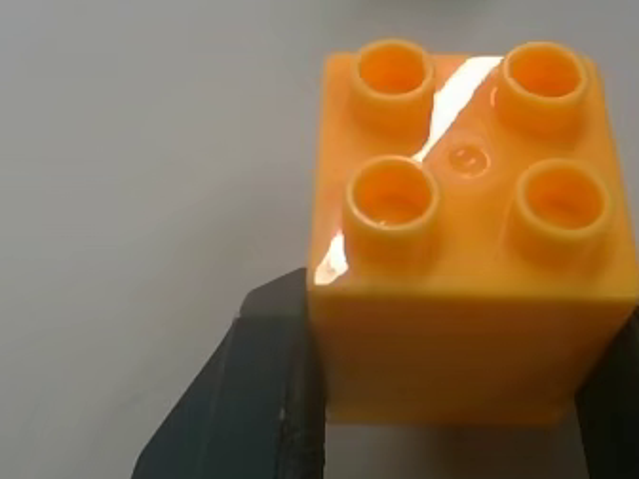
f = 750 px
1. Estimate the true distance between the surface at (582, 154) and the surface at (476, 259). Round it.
2 cm
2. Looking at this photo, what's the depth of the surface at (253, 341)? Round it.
7 cm
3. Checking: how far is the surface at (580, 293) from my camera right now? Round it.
7 cm
